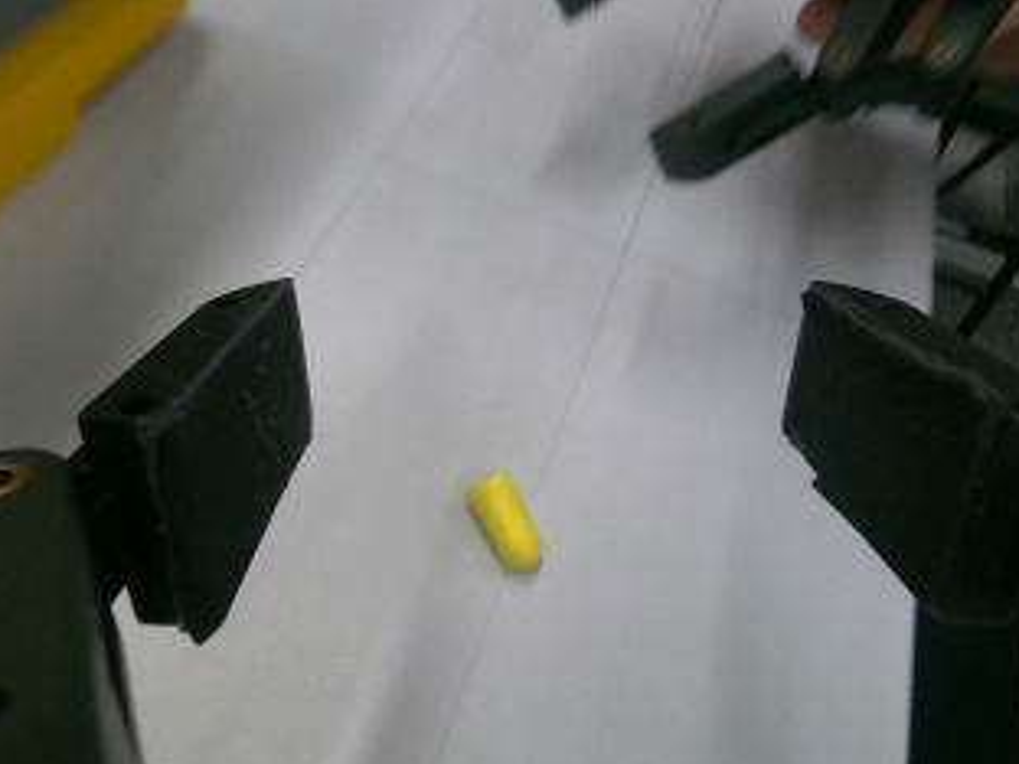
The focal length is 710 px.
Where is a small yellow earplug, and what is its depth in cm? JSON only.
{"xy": [507, 524], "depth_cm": 17.9}
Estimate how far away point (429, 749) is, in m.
0.160
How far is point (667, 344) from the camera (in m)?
0.227
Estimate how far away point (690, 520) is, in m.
0.198
